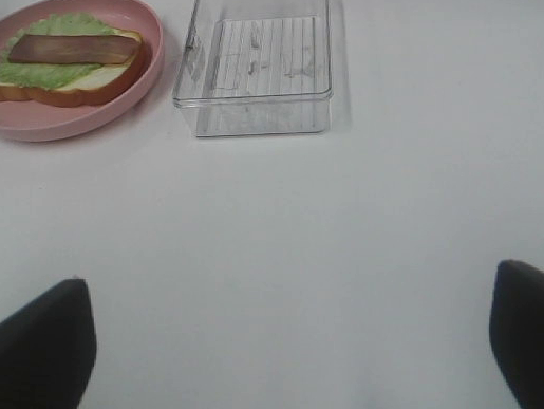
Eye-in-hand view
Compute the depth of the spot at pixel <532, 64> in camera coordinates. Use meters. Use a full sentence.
From where the picture was taken, the spot at pixel <532, 64> is about 0.470 meters away.

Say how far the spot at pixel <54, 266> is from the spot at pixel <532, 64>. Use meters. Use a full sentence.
The segment joining the spot at pixel <54, 266> and the spot at pixel <532, 64> has a length of 0.439 meters.

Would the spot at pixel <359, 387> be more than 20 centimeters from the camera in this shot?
Yes

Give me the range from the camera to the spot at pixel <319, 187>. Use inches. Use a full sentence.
In this image, the depth of the spot at pixel <319, 187> is roughly 16.5 inches.

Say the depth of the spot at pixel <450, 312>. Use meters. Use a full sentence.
The distance from the camera to the spot at pixel <450, 312> is 0.347 meters.

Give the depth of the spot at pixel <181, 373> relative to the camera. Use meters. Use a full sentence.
The spot at pixel <181, 373> is at a depth of 0.345 meters.

